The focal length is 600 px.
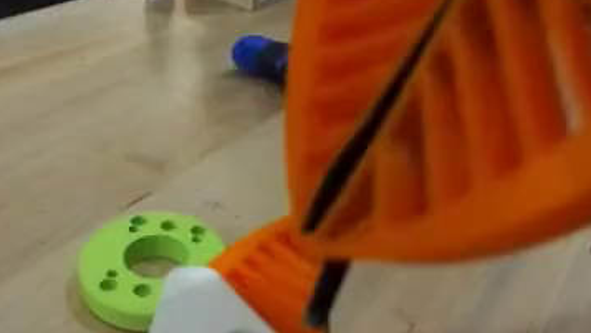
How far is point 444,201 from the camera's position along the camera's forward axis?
10.2 centimetres

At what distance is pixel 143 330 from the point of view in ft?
1.106

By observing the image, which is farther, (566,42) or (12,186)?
(12,186)

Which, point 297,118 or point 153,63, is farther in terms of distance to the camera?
point 153,63

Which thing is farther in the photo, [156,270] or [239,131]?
[239,131]

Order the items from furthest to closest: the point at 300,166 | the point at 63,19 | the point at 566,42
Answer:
the point at 63,19
the point at 300,166
the point at 566,42

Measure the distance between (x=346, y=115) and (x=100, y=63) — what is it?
526 millimetres

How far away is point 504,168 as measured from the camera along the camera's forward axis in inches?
3.81

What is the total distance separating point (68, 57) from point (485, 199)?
0.583 metres

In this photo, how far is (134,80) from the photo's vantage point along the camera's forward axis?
1.929 ft

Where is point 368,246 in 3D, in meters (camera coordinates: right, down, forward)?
(0.014, 0.015, 0.115)

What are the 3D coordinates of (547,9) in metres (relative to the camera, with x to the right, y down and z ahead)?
(0.040, -0.025, 0.096)

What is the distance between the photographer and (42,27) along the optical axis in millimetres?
658

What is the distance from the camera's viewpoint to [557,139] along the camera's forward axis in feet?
0.298

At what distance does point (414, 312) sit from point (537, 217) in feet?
0.994

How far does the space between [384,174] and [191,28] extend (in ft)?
2.068

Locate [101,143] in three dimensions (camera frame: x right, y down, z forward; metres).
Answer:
(-0.155, -0.018, 0.494)

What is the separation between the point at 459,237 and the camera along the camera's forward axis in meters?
0.099

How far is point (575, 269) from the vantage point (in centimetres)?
43.3

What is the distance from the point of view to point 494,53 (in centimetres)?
10.4

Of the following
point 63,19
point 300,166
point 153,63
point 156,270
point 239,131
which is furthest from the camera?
point 63,19

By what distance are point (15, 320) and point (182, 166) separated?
0.179 metres
